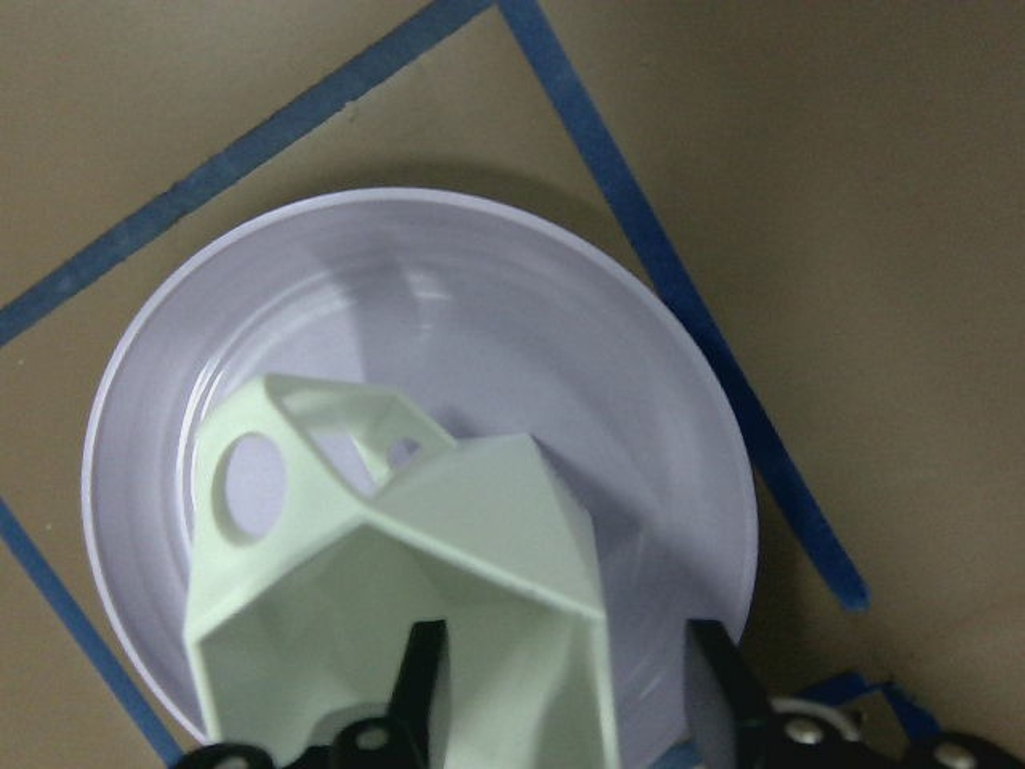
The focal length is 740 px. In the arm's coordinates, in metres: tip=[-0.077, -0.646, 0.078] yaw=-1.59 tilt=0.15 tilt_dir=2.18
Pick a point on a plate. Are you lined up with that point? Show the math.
Plate: at (457, 300)
Going straight down, the gripper lands at: (574, 653)
Gap right in the picture ≈ -0.038 m
Gap up in the picture ≈ 0.071 m
Picture right, in the arm's axes = (cos(yaw), sin(yaw)) = (cos(-1.59), sin(-1.59)) = (-0.019, -1.000)
Picture up, in the arm's axes = (-sin(yaw), cos(yaw)) = (1.000, -0.019)
Move = gap right * picture right + gap up * picture up = -0.038 * (-0.019, -1.000) + 0.071 * (1.000, -0.019) = (0.072, 0.037) m
Goal = tip + move = (-0.077, -0.646) + (0.072, 0.037) = (-0.005, -0.609) m
Distance to move = sqrt(0.072^2 + 0.037^2) = 0.081 m
Lined up (within 0.02 m)? 0.081 >= 0.02, so no
